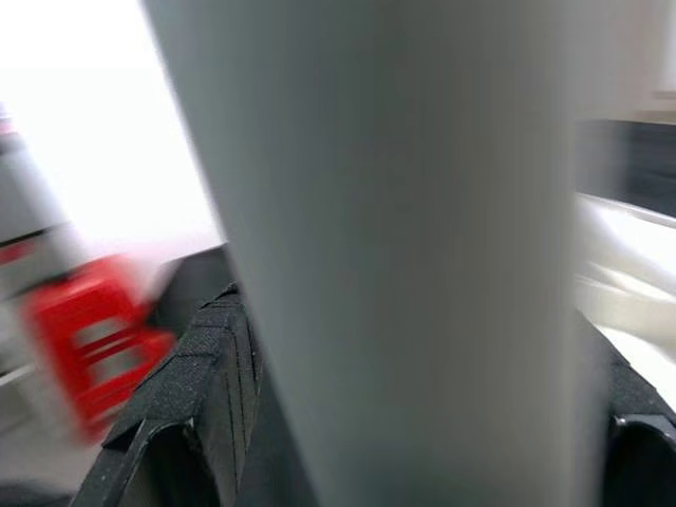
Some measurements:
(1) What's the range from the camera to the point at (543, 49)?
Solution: 0.042 meters.
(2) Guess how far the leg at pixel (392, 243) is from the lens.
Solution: 0.046 meters.
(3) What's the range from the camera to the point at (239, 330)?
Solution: 0.077 meters.
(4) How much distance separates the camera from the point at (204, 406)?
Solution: 0.062 meters.
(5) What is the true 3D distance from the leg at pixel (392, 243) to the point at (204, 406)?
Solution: 0.038 meters.
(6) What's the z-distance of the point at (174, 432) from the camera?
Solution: 0.059 meters.
